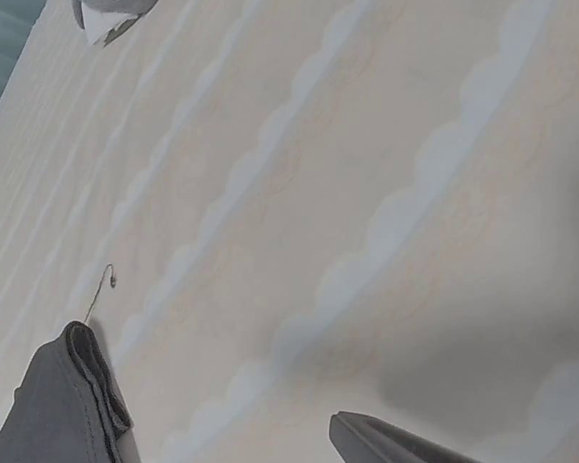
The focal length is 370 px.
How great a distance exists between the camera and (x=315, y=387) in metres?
0.133

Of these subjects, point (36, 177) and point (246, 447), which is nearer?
point (246, 447)

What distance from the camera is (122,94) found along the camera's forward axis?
290mm

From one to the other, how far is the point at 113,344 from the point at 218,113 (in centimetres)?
15.5

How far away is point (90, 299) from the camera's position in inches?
9.34

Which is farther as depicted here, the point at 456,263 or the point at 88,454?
the point at 88,454

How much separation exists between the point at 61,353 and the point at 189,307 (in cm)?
10.9

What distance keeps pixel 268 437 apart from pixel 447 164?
0.117 metres

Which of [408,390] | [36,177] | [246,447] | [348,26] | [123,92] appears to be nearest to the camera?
[408,390]

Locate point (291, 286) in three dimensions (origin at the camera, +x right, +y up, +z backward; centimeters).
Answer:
(0.1, -2.2, -15.1)

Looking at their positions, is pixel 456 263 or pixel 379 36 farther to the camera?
pixel 379 36

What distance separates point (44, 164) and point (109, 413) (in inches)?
13.41

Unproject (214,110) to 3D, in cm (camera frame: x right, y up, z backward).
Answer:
(-4.0, 7.0, -20.9)

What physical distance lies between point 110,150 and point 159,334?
17.0cm

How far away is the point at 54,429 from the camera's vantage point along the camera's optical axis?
19.1cm

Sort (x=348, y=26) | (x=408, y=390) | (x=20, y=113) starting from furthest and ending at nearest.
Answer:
1. (x=20, y=113)
2. (x=348, y=26)
3. (x=408, y=390)

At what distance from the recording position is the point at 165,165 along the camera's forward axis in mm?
224

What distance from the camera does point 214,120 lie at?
206 mm

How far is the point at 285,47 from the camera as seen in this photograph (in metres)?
0.187

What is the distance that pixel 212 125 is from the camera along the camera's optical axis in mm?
206

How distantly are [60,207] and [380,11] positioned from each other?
316 millimetres

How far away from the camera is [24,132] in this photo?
518 mm

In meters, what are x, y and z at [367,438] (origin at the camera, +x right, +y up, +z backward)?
(0.021, -0.047, -0.084)
